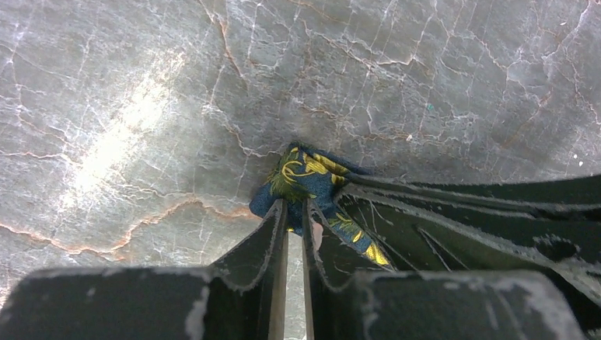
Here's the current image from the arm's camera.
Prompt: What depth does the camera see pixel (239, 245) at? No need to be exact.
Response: The z-distance from the camera to pixel (239, 245) is 9 cm.

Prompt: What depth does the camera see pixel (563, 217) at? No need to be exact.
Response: The z-distance from the camera to pixel (563, 217) is 11 cm.

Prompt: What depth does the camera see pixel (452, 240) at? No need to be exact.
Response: The z-distance from the camera to pixel (452, 240) is 12 cm.

